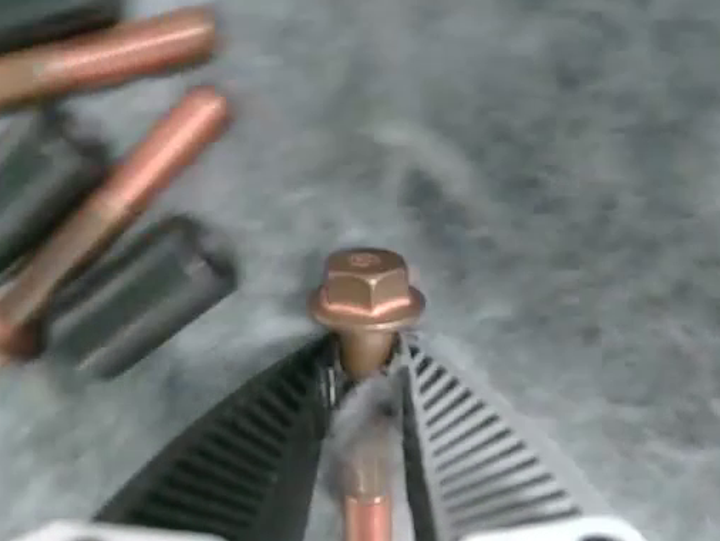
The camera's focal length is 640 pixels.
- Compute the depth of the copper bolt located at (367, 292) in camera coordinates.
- The copper bolt located at (367, 292) lies at roughly 4 inches from the camera.
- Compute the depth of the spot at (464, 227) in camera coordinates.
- The spot at (464, 227) lies at roughly 5 inches from the camera.
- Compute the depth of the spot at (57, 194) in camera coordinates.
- The spot at (57, 194) lies at roughly 5 inches from the camera.
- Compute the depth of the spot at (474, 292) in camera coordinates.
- The spot at (474, 292) lies at roughly 5 inches from the camera.
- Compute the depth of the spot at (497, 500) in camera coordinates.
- The spot at (497, 500) lies at roughly 3 inches from the camera.
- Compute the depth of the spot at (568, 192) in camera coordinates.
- The spot at (568, 192) lies at roughly 4 inches from the camera.
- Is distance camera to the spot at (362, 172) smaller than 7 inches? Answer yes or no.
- Yes.
